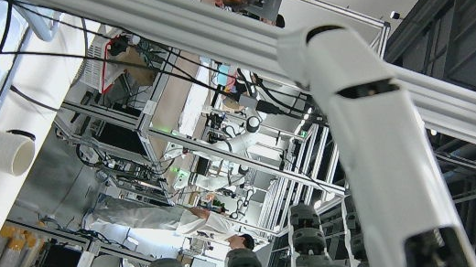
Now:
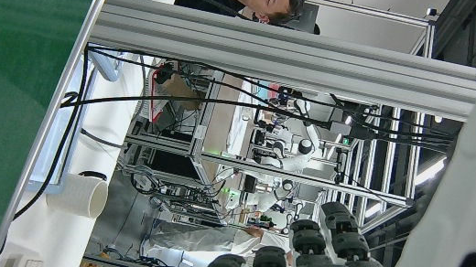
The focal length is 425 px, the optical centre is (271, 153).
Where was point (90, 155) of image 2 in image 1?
[20, 115]
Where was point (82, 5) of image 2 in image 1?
out of view
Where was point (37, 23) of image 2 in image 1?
out of view
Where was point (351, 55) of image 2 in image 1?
[260, 35]
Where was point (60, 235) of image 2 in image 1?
out of view
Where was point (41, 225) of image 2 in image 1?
out of view
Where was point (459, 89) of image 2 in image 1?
hidden
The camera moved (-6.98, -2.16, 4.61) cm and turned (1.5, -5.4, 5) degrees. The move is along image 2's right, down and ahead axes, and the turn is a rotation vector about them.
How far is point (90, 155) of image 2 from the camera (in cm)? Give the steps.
Match in image 1: (20, 115)
Lens distortion: small
Corrected for the turn = (20, 115) rotated by (-1.5, 5.4, -5) degrees = (70, 147)
Disparity in x = 70 - 90 = -20 px
Pixels from centre = 70 - 271 = -201 px
Depth = (focal length × move right - pixels from centre × move ahead) / disparity = (425 × (-6.98) - (-201) × 4.61) / (-20) = (-2966.5 - (-926.61)) / (-20) = -2039.89 / (-20) = 102.0 cm
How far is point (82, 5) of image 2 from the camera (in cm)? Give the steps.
Match in image 1: out of view, so can't triangulate
Depth by eye ≈ 34.5 cm
